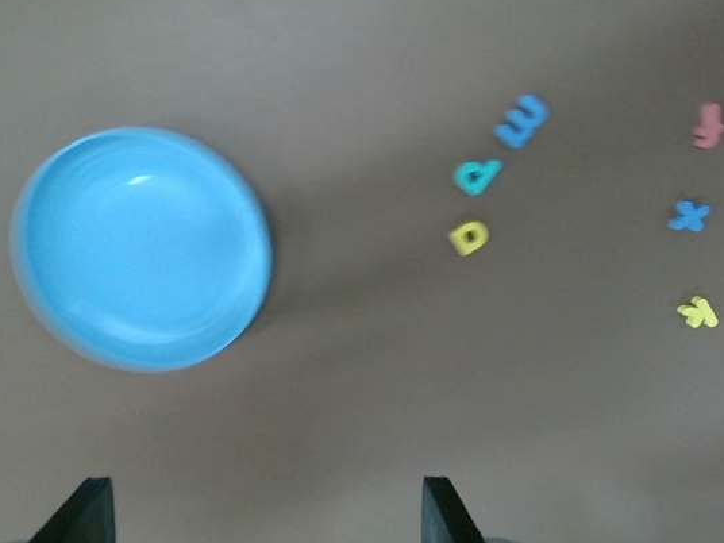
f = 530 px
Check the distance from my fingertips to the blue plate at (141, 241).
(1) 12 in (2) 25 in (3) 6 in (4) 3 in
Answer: 1
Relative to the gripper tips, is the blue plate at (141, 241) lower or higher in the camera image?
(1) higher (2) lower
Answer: 1
